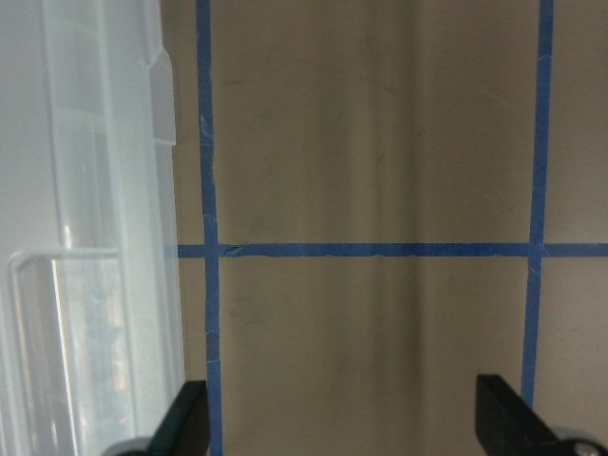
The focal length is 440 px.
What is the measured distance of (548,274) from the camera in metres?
0.324

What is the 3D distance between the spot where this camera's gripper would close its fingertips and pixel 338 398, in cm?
19.2

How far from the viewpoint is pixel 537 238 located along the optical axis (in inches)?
12.62

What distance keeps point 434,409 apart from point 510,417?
23.9 cm

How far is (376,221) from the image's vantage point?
0.321m

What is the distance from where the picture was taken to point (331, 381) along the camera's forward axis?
33.5 centimetres

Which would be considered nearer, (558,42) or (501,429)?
(501,429)

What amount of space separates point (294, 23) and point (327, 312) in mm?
208

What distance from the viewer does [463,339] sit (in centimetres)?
33.0

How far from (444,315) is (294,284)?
115 millimetres

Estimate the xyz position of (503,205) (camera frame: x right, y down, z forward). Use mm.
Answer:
(140, -14, 318)

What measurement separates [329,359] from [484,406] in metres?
0.204

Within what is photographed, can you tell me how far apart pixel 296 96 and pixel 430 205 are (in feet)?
0.407

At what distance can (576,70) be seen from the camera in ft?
1.006

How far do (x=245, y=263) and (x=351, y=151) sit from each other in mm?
113

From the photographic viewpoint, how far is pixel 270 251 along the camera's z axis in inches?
12.75

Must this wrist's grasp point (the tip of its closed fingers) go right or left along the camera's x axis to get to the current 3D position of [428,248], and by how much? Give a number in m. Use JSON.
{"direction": "right", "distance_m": 0.077}

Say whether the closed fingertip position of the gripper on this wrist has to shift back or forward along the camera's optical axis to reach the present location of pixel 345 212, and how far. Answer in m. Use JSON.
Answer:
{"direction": "forward", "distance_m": 0.160}

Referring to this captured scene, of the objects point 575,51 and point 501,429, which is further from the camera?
point 575,51

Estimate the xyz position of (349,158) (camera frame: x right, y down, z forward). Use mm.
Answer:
(28, -48, 315)

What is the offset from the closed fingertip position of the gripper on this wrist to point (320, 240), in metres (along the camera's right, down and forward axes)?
(-0.003, -0.048, 0.163)

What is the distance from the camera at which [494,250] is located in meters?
0.322

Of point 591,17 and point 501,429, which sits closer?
point 501,429

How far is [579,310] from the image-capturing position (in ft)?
1.071

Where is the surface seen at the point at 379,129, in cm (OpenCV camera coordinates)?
(5.0, -6.8, 31.3)
